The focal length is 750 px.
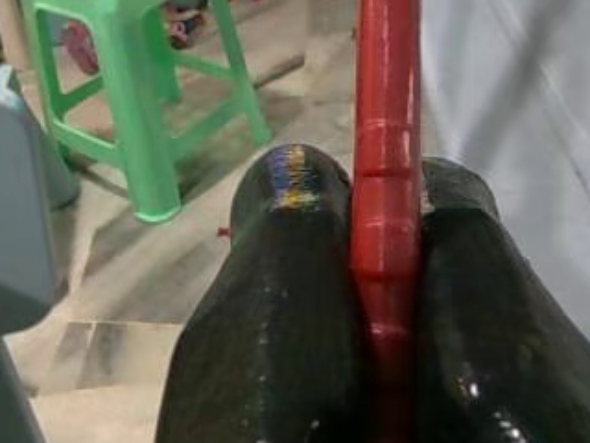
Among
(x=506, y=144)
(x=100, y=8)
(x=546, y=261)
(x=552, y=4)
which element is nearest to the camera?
(x=546, y=261)

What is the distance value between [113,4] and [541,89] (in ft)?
3.34

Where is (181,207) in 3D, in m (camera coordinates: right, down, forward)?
(-0.206, -0.027, 1.348)

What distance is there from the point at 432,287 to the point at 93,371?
3.586 ft

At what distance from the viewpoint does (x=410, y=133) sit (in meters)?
0.07

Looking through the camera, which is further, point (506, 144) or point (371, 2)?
point (506, 144)

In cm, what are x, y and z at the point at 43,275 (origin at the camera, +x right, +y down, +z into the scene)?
(-17.6, 3.7, 52.8)

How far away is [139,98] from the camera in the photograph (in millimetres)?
1202

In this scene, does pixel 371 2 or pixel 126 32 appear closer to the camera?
pixel 371 2

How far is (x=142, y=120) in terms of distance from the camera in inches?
48.27

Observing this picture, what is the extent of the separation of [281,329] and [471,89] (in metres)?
0.16

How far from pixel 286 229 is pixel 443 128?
0.440ft

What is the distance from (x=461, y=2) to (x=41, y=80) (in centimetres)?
120.3

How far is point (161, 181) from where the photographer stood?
4.257 feet

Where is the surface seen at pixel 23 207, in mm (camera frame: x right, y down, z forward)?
(-182, -10, 498)

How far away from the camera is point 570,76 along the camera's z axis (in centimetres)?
20.8

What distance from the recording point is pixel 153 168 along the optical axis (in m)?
1.28

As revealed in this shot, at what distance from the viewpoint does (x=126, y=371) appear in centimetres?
109.1

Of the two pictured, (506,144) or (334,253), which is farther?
(506,144)

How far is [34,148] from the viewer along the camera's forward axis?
484 mm

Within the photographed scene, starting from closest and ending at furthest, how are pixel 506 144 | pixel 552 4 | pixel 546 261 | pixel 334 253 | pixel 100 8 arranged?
1. pixel 334 253
2. pixel 546 261
3. pixel 506 144
4. pixel 552 4
5. pixel 100 8

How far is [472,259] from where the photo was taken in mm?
70
